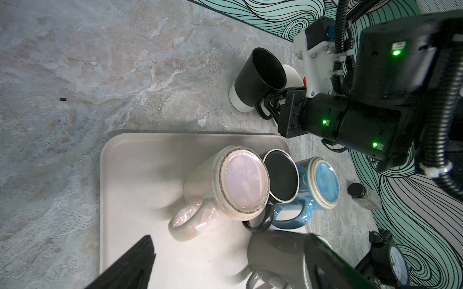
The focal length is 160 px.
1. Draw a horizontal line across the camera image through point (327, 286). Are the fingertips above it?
yes
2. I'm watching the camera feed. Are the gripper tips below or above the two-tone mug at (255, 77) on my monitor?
below
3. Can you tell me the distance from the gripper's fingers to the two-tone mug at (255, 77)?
10.9 in
